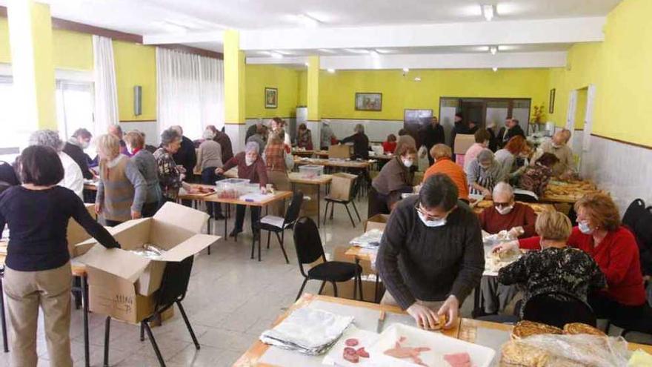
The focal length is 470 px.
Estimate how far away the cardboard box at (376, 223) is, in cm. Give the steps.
Endpoints: (365, 223), (386, 223)
True size ~ 19.4 cm
Apparent size = 386 - 365 = 21 px
Distance = focal length * true size / apparent size = 470 * 19.4 / 21 = 434.2 cm
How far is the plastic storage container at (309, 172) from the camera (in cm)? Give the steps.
Endpoints: (298, 171), (323, 171)
True size ~ 38.4 cm
Apparent size = 323 - 298 = 25 px
Distance = focal length * true size / apparent size = 470 * 38.4 / 25 = 721.9 cm
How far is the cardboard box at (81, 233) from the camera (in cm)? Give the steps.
Endpoints: (85, 203), (74, 256)
True size ~ 37.4 cm
Apparent size = sqrt((85 - 74)**2 + (256 - 203)**2) = 54 px
Distance = focal length * true size / apparent size = 470 * 37.4 / 54 = 325.5 cm
